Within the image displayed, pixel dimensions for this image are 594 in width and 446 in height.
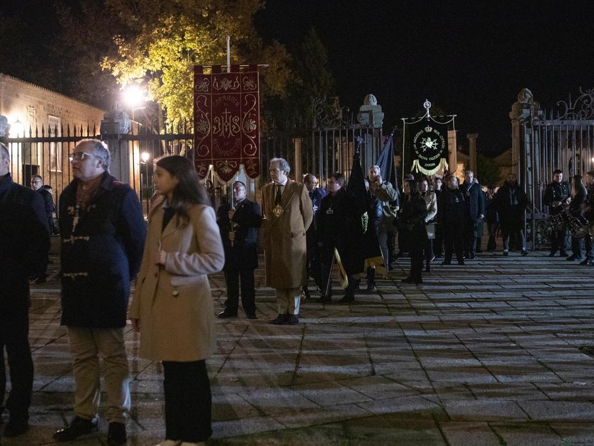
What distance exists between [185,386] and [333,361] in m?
2.49

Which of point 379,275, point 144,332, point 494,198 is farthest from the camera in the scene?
point 494,198

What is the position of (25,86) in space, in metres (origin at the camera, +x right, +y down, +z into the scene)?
(-10.63, -5.32, 27.29)

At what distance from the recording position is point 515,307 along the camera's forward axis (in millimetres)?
9263

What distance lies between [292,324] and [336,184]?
2.41 m

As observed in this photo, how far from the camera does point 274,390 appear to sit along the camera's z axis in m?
5.45

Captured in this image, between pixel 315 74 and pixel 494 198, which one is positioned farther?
pixel 315 74

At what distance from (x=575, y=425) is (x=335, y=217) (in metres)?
5.46

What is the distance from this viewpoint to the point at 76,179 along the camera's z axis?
4623 mm

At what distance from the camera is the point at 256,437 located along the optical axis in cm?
442

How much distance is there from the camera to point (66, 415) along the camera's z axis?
15.9 ft

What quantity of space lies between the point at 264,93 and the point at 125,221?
24537mm

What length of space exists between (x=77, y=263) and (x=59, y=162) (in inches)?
1068

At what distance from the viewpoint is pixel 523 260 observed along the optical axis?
15.2 m

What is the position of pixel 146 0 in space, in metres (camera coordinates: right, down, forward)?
(-5.47, -8.05, 25.45)

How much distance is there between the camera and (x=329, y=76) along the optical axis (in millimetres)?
45259

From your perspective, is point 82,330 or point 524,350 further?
point 524,350

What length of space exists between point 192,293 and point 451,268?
1064 centimetres

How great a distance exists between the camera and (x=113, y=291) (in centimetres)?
442

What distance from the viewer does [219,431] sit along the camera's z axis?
14.8 ft

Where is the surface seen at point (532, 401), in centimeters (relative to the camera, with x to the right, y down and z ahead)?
(167, 127, 509)

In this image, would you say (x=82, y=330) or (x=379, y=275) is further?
(x=379, y=275)

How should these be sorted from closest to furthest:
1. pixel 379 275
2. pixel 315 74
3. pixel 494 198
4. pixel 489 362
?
pixel 489 362, pixel 379 275, pixel 494 198, pixel 315 74
